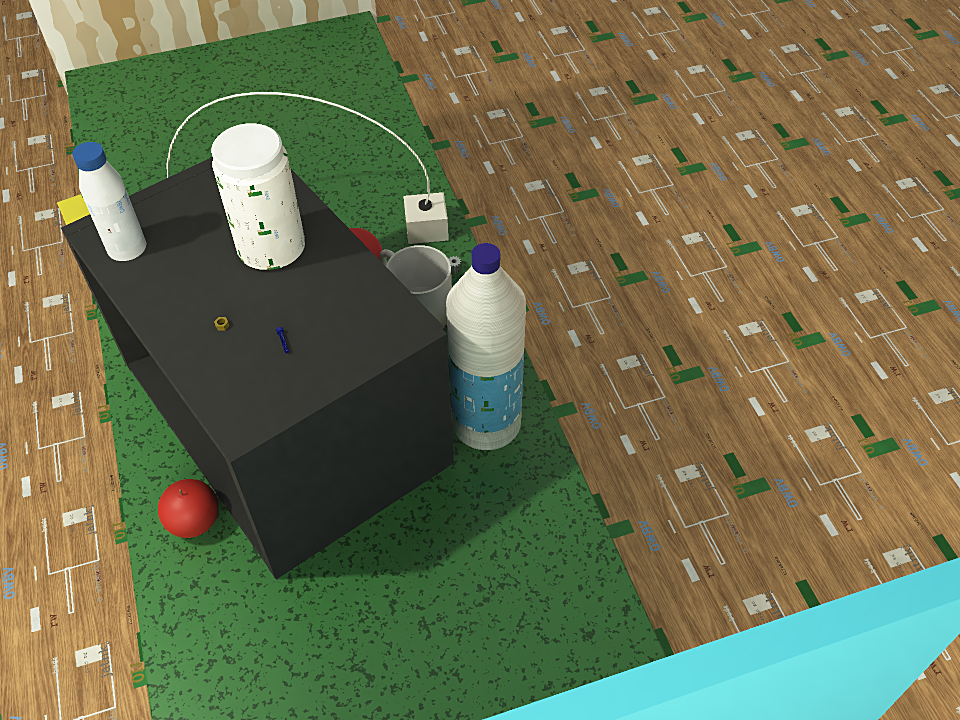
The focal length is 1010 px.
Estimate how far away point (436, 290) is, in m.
1.320
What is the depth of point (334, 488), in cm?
111.2
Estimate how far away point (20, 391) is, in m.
2.388
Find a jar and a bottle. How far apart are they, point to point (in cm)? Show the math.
Jar: at (258, 195), depth ≈ 101.5 cm
Bottle: at (108, 203), depth ≈ 105.2 cm
Difference across the image ≈ 16.4 cm
Depth difference = 105.2 - 101.5 = 3.7 cm
Straight-line distance = √(difference across the image² + depth difference²) = √(16.4² + 3.7²) = 16.8 cm
